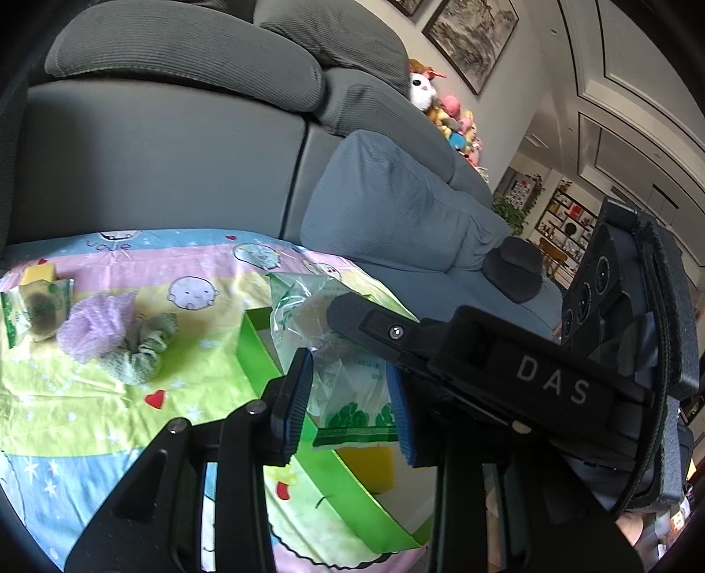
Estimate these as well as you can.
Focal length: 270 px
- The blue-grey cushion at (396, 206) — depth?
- Around 0.646 m.
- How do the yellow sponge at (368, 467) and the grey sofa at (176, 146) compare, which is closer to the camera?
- The yellow sponge.
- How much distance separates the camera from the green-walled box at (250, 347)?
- Around 0.250 m.
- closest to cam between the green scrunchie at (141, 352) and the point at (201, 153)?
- The green scrunchie at (141, 352).
